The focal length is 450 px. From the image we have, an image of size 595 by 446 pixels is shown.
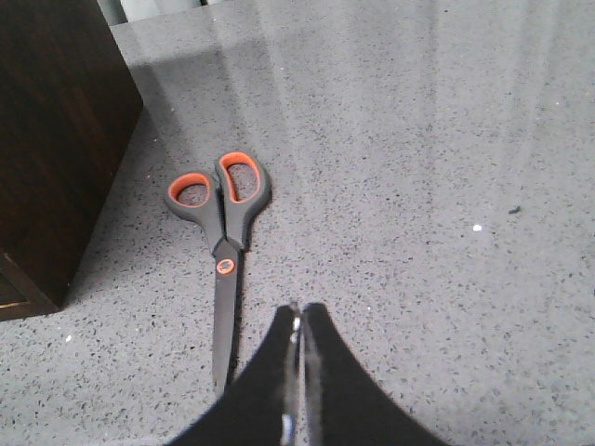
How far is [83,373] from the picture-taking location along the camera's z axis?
0.254 metres

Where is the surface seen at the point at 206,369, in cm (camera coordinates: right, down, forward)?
(-5.0, 8.3, 24.3)

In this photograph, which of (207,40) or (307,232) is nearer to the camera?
(307,232)

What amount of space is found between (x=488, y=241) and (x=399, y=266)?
0.180 ft

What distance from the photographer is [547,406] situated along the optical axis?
20.0cm

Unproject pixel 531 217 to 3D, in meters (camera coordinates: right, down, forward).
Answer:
(0.139, 0.003, 0.277)

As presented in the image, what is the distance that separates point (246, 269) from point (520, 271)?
15.9cm

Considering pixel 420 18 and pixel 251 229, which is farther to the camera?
pixel 420 18

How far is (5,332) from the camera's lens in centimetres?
28.5

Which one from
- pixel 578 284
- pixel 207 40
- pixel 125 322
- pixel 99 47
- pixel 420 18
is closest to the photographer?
pixel 578 284

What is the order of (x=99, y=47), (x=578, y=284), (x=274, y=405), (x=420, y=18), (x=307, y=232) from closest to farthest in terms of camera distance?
(x=274, y=405) → (x=578, y=284) → (x=307, y=232) → (x=99, y=47) → (x=420, y=18)

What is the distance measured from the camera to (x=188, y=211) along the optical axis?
1.061ft

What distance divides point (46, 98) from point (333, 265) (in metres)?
0.218

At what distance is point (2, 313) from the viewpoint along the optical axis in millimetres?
286

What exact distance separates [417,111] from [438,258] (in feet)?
0.523

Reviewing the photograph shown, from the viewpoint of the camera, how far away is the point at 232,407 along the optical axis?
0.070m

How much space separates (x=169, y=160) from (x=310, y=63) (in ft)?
0.614

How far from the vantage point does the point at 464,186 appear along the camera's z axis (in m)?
0.307

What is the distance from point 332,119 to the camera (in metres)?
0.396

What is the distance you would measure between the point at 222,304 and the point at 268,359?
18.4cm

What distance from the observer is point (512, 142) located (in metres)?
0.331

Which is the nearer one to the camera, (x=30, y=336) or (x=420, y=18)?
(x=30, y=336)

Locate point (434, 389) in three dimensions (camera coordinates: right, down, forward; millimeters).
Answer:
(62, 82, 213)
